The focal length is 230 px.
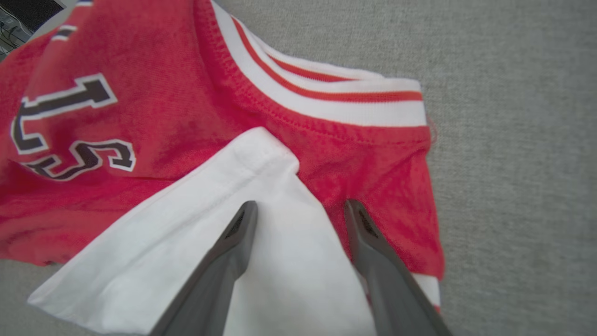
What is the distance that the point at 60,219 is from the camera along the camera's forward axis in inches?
4.74

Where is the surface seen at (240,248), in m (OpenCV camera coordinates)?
(-0.020, 0.028, 0.080)

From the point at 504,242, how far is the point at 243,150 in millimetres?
100

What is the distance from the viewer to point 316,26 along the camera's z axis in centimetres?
13.6

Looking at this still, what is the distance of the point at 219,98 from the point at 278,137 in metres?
0.031

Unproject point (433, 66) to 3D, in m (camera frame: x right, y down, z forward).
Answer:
(0.062, -0.046, 0.104)

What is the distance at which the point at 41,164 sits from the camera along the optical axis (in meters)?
0.106

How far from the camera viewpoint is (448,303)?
0.073m

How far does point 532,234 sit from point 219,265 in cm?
10.1

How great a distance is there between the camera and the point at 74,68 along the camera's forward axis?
84mm

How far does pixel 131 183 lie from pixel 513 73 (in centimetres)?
18.4

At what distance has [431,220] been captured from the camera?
8.1cm

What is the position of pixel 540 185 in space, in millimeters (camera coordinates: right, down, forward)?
(83, 6, 76)

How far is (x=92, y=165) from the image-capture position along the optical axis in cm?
11.3

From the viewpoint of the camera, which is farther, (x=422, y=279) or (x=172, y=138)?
(x=172, y=138)

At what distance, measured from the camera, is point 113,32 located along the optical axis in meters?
0.084

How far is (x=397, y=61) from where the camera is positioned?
0.110 metres

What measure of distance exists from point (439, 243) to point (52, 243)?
0.187m

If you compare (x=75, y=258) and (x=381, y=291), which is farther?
(x=75, y=258)

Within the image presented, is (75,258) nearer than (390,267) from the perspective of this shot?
No

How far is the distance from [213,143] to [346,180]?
0.061 meters
